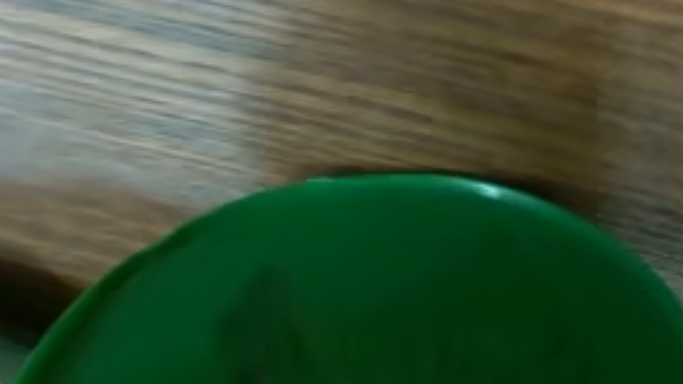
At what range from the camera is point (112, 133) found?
4.47 inches

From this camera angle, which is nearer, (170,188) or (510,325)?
(510,325)

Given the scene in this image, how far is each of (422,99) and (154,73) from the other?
3.3cm

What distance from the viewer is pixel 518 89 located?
93mm

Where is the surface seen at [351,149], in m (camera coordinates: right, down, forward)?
(0.002, -0.005, 0.104)

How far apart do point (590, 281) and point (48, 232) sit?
0.268 feet

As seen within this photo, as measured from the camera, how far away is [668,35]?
84 millimetres

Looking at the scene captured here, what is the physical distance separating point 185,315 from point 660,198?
0.183ft

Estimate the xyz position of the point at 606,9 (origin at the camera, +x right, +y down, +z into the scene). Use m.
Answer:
(0.028, -0.019, 0.085)

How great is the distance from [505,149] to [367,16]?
0.02m

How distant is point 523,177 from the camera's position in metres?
0.10

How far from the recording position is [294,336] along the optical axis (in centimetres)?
7.9

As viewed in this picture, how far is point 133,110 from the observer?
4.33 inches

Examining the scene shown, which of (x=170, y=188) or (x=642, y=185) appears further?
(x=170, y=188)

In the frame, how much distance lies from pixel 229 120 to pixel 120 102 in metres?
0.01

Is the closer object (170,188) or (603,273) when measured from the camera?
(603,273)

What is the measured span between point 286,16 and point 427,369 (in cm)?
4.2

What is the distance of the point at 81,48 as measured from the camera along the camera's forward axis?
0.349 ft

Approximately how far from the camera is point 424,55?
0.308 ft

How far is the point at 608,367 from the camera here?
0.08 metres

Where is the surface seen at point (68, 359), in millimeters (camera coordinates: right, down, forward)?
(-24, 15, 78)
